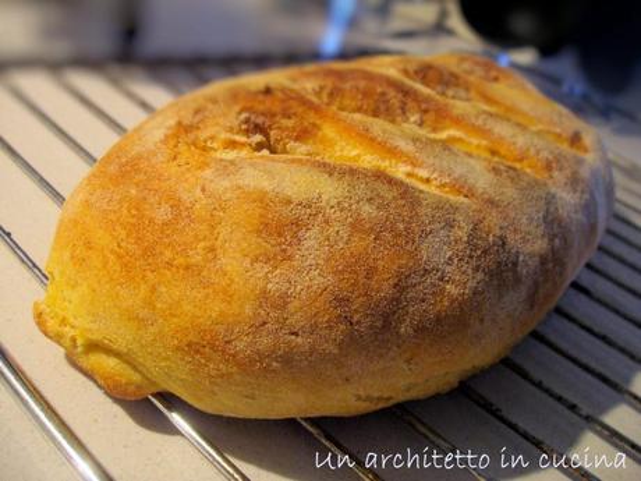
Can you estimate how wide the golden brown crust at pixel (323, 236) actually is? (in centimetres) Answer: 12.4
